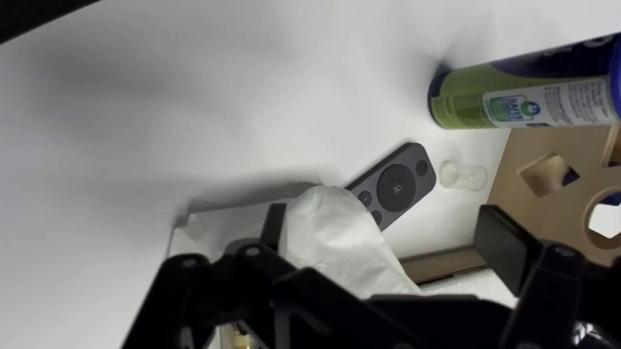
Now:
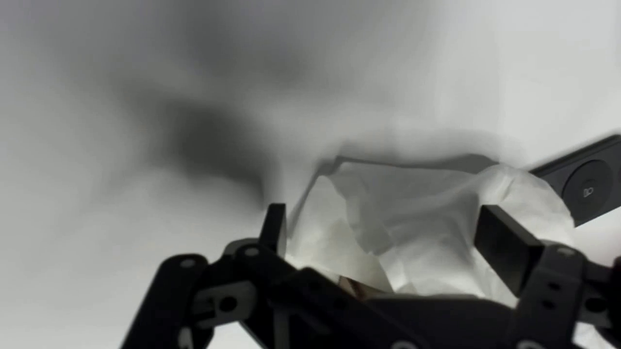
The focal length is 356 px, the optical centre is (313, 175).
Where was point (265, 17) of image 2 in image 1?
[100, 125]
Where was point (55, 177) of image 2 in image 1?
out of view
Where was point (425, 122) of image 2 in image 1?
[252, 168]
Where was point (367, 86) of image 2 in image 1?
[196, 154]
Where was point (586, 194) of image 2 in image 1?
[396, 190]
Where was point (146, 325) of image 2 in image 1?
on the gripper
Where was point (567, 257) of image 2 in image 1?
on the gripper
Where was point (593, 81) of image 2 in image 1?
[372, 111]
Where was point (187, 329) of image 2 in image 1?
on the gripper
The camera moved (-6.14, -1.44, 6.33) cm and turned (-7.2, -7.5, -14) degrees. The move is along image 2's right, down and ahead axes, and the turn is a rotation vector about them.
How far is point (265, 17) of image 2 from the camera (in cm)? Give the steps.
Match in image 1: (100, 125)
Lens distortion: small
Without the rotation = (100, 125) rotated by (7.2, 7.5, 14) degrees = (175, 40)
Parallax in x = 175 − 265 = -90 px
Pixels from centre = 175 − 313 = -138 px
Depth = (focal length × move right − pixels from centre × move ahead) / parallax = (356 × (-6.14) − (-138) × 6.33) / (-90) = (-2185.84 − (-873.54)) / (-90) = -1312.3 / (-90) = 14.6 cm
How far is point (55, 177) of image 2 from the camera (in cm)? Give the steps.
Match in image 1: out of view, so can't triangulate
Estimated depth ≈ 14.4 cm
